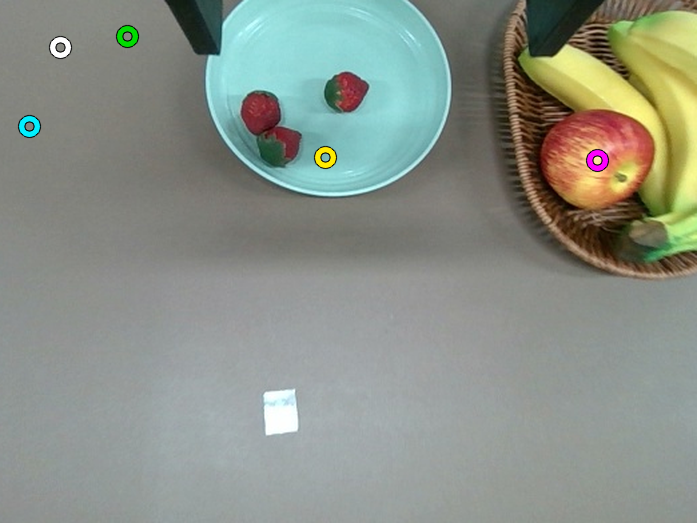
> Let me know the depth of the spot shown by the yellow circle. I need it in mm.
425 millimeters
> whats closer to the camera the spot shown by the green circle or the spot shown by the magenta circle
The spot shown by the magenta circle
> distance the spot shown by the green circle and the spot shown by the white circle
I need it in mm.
56 millimeters
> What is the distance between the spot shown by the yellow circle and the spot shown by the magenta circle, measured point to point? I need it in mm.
206 millimeters
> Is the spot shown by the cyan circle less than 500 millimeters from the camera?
Yes
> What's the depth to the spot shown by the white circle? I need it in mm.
423 millimeters
